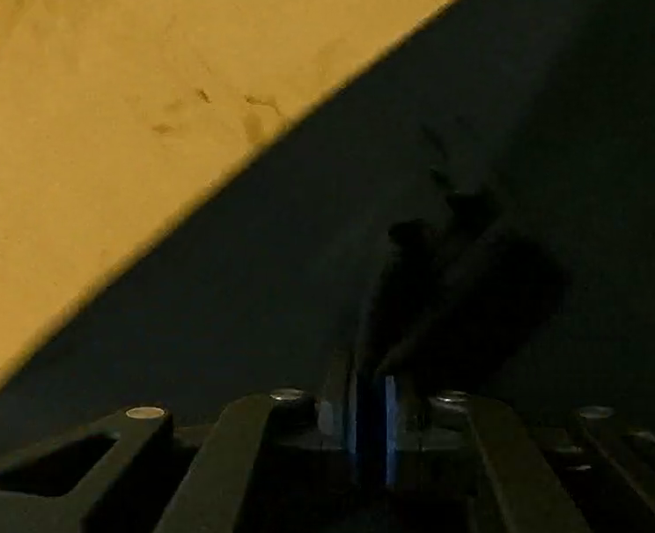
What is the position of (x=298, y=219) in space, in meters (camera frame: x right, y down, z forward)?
(-0.011, -0.018, 0.248)

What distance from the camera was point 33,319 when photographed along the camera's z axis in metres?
0.342

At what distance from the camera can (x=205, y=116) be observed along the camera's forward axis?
0.363 meters

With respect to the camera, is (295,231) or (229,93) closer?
(295,231)

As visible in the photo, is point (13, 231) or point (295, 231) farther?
point (13, 231)

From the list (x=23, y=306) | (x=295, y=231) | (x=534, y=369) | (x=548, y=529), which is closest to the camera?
(x=548, y=529)

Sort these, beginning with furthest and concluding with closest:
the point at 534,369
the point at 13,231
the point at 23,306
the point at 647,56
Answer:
the point at 13,231 > the point at 23,306 > the point at 647,56 > the point at 534,369

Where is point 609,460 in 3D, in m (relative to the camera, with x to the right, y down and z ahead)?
(0.036, 0.026, 0.078)

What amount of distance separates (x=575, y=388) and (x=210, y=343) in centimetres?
13.5

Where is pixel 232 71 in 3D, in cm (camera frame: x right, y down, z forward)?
(-5.7, -11.4, 37.6)

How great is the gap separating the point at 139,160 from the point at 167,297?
14.0cm

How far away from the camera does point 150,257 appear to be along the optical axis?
11.62 inches

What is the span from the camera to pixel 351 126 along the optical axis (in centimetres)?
26.2

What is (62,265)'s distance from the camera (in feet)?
1.173

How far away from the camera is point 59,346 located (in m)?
0.302

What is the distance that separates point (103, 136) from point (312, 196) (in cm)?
24.8

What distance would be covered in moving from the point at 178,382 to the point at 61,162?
29.1 centimetres

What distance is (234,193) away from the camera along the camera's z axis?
0.931 feet

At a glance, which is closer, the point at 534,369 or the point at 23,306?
the point at 534,369

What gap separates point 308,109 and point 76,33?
0.527 meters

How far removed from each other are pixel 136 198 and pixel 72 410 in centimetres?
13.4

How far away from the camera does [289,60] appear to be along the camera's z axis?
343 millimetres

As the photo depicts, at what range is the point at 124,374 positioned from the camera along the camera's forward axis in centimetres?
25.6
